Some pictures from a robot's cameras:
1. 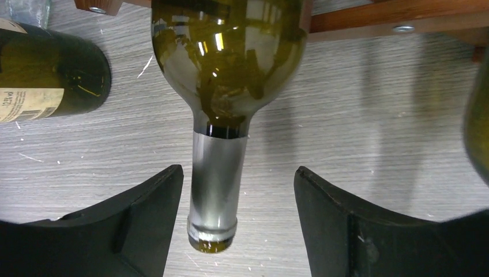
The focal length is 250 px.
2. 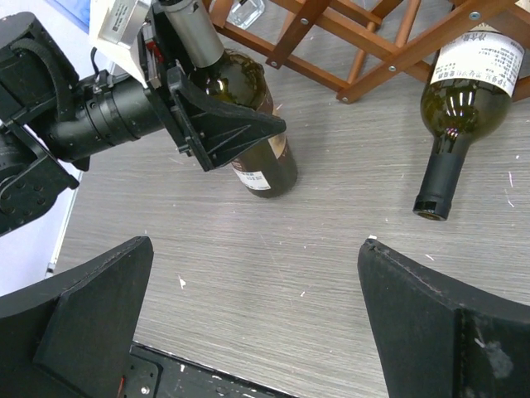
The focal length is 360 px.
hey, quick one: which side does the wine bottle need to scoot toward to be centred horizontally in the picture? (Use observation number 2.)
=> left
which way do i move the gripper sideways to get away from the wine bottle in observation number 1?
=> right
